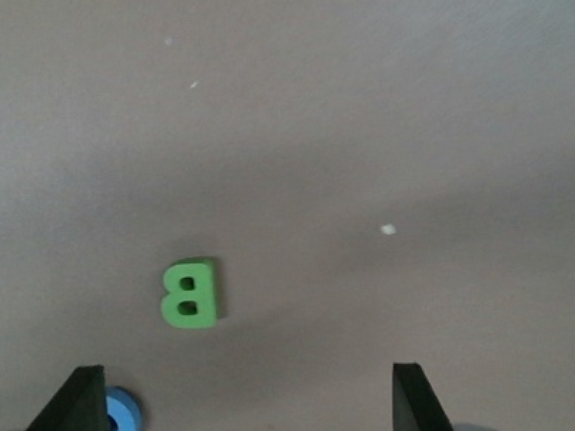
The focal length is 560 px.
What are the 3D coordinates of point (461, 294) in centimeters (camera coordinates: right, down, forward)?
(7.9, 3.5, 25.3)

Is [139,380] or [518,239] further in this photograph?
[139,380]

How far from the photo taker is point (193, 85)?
242mm

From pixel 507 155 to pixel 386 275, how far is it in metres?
0.075

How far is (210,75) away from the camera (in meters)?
0.241

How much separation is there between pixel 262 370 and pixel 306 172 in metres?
0.097

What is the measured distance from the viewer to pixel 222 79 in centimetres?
24.1

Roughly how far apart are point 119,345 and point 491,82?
0.689 feet

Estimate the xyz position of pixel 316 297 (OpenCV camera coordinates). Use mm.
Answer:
(14, 37, 259)

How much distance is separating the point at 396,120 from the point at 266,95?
5.8 centimetres

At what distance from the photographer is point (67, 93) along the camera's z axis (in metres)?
0.247

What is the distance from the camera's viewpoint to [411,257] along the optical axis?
25.1cm

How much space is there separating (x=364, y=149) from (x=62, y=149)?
138 millimetres

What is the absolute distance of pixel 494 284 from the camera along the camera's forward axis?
0.251m

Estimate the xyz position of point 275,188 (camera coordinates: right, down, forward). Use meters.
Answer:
(-0.005, -0.012, 0.249)

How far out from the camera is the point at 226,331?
0.871 ft

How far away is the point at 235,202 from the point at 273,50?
0.070 m

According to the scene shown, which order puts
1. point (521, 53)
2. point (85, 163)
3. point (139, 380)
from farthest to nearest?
point (139, 380)
point (85, 163)
point (521, 53)

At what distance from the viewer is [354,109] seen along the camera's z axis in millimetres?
239

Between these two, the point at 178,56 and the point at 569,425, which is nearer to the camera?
the point at 178,56

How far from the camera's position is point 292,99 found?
0.240 metres

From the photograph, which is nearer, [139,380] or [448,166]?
[448,166]

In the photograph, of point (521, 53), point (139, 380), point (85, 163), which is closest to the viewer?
point (521, 53)
